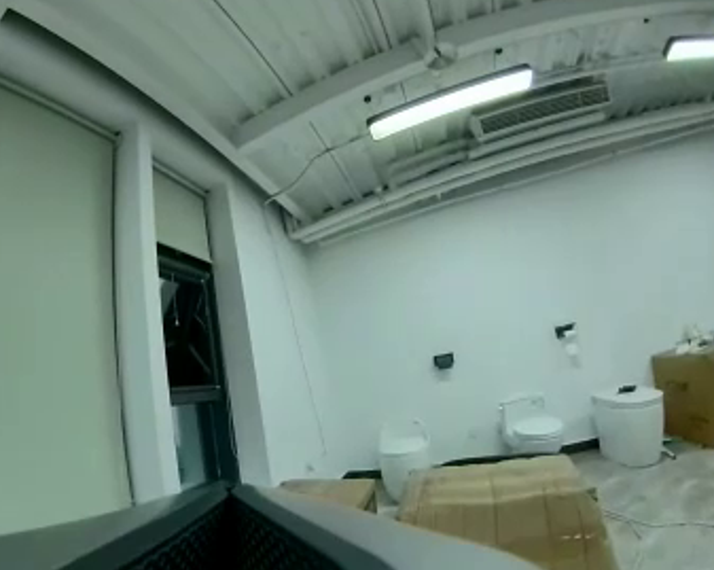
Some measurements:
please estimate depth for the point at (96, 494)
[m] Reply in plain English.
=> The z-distance from the camera to the point at (96, 494) is 0.74m.
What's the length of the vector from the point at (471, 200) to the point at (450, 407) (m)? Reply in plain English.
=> The direct distance between the point at (471, 200) and the point at (450, 407) works out to 1.87m.
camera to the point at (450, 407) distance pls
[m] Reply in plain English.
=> The camera is separated from the point at (450, 407) by 2.80m.
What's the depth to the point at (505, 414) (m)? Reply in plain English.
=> The z-distance from the camera to the point at (505, 414) is 2.48m.
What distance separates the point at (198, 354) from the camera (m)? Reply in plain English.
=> From where the picture was taken, the point at (198, 354) is about 1.85m away.
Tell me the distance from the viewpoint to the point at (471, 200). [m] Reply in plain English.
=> The distance between the lens and the point at (471, 200) is 3.18m.
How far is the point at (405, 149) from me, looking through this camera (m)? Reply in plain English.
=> The z-distance from the camera to the point at (405, 149) is 2.91m.
